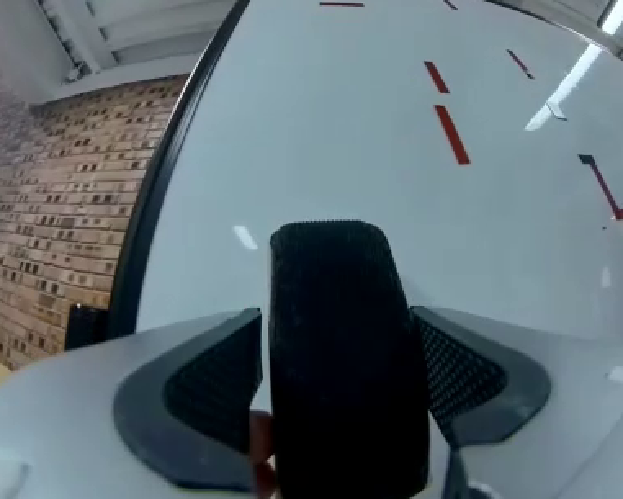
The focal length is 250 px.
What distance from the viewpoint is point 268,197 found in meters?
0.15

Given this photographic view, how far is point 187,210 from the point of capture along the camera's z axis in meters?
0.14

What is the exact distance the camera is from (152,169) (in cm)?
15.1

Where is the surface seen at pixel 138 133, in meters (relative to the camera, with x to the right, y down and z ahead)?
(-0.927, -0.558, 1.062)

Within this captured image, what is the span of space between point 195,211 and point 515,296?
0.20 m

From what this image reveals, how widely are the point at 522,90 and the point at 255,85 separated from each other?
0.29 metres

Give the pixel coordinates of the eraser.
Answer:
(336, 367)

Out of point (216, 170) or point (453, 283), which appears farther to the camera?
point (216, 170)

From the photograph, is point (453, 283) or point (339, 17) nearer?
point (453, 283)

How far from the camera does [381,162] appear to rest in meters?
0.15

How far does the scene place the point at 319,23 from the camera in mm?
212

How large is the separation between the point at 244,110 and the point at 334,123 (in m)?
0.07

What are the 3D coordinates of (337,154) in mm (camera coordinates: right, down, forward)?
(17, -63, 154)

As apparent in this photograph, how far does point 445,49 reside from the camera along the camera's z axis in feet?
0.65

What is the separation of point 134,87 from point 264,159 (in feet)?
5.85

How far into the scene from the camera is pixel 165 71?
1220 mm

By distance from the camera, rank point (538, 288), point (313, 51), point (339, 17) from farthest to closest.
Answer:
point (339, 17) > point (313, 51) > point (538, 288)

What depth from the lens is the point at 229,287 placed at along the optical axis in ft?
0.43
